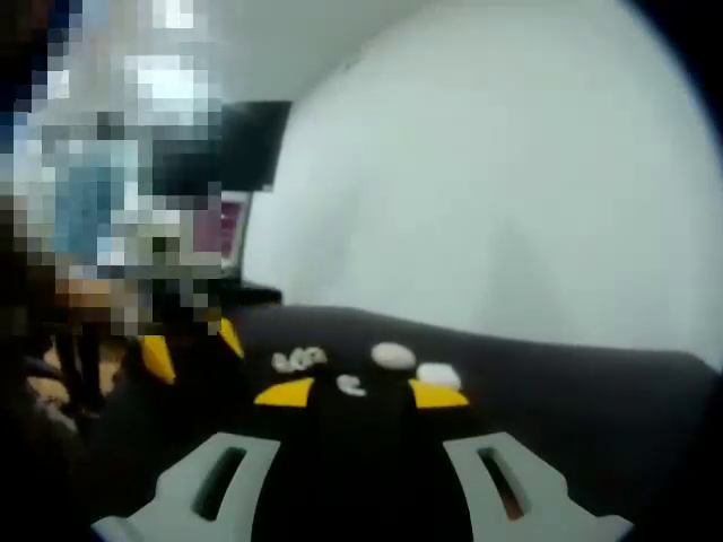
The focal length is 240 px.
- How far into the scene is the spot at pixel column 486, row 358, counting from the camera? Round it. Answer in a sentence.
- From the lens, the spot at pixel column 486, row 358 is about 33 centimeters away.
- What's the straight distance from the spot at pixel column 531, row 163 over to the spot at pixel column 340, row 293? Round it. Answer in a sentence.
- The spot at pixel column 340, row 293 lies at a distance from the spot at pixel column 531, row 163 of about 85 centimeters.
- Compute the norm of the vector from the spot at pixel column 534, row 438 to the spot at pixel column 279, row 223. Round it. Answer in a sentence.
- The 3D distance between the spot at pixel column 534, row 438 and the spot at pixel column 279, row 223 comes to 170 centimeters.
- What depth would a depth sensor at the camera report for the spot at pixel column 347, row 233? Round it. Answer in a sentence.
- The distance from the camera to the spot at pixel column 347, row 233 is 100 centimeters.
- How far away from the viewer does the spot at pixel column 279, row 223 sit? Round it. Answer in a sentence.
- In this image, the depth of the spot at pixel column 279, row 223 is roughly 159 centimeters.
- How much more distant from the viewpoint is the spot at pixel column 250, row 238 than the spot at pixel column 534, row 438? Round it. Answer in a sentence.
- The distance from the camera to the spot at pixel column 250, row 238 minus the distance to the spot at pixel column 534, row 438 comes out to 205 centimeters.
